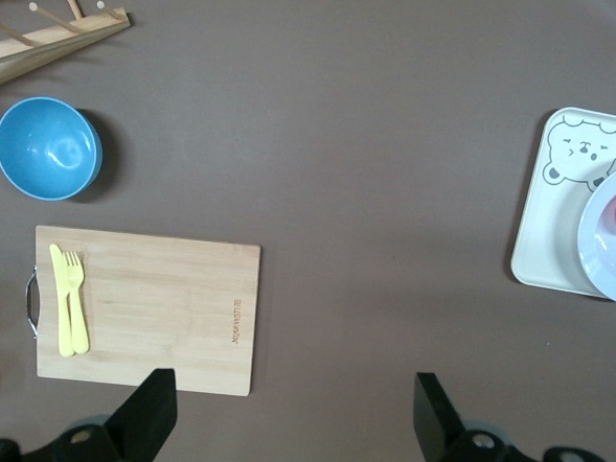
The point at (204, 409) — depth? 0.647 m
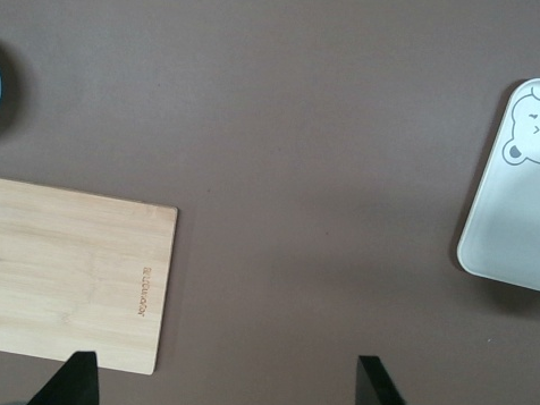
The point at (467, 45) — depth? 0.569 m
